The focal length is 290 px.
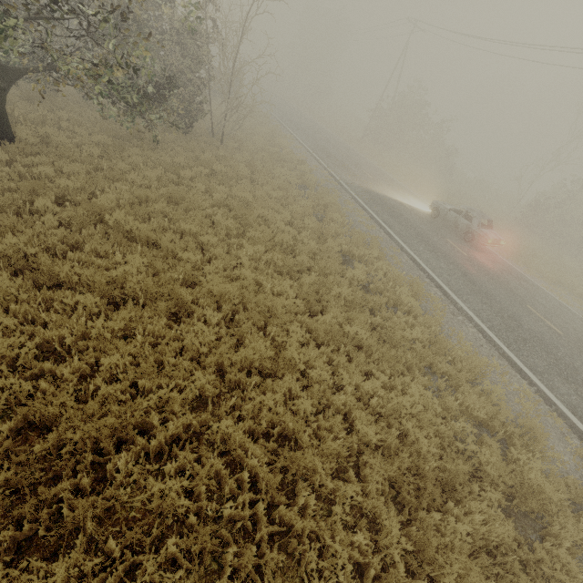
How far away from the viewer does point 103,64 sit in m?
6.50

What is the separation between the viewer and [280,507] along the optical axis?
3883 mm

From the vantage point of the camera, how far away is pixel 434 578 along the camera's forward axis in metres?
3.87

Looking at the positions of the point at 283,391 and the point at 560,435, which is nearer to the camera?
the point at 283,391

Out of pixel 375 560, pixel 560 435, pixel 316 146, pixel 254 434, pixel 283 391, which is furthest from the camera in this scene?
pixel 316 146

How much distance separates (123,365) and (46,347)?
4.35 feet

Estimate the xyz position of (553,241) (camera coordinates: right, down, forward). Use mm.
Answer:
(20117, -3813, 22391)

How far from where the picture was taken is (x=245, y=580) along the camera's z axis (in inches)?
137

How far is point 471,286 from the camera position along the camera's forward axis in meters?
11.3

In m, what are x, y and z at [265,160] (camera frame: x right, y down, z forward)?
(-1.40, -7.03, 15.67)

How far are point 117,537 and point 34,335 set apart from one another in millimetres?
3385

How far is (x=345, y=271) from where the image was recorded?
9.52 m

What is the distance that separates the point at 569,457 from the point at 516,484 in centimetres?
252

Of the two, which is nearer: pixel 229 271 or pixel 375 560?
pixel 375 560

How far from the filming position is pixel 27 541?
319 centimetres

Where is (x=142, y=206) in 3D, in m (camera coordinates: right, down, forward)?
(-4.38, -2.50, 8.57)

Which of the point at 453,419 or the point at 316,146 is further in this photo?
the point at 316,146

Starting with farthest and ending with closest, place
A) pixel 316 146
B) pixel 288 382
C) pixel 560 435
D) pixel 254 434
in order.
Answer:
pixel 316 146 > pixel 560 435 > pixel 288 382 > pixel 254 434

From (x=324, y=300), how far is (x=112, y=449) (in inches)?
219

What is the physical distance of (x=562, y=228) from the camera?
22.5m

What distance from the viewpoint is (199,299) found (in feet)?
20.8

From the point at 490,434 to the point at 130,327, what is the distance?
755cm
